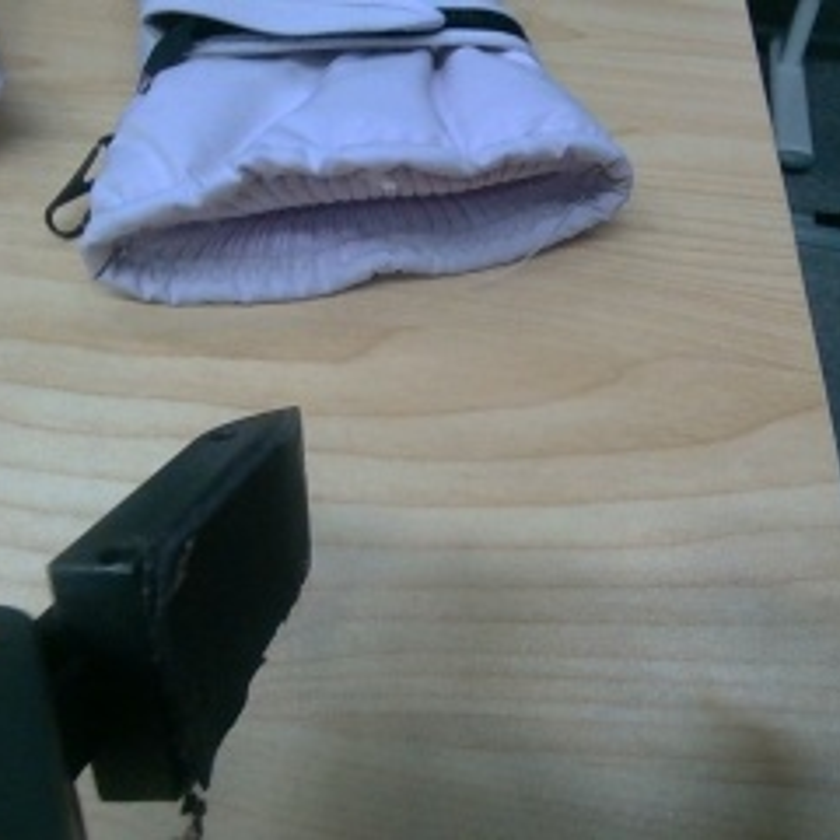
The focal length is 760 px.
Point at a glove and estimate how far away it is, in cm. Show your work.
Location: (355, 141)
Opposite edges: (106, 152), (621, 152)
Span in pixels = 621 - 106 = 515 px
Actual span ~ 11.0 cm
Distance from the camera = focal length * actual span / span in pixels = 760 * 11.0 / 515 = 16.2 cm
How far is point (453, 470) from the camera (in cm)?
14.3
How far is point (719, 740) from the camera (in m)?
0.11
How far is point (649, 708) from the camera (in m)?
0.12
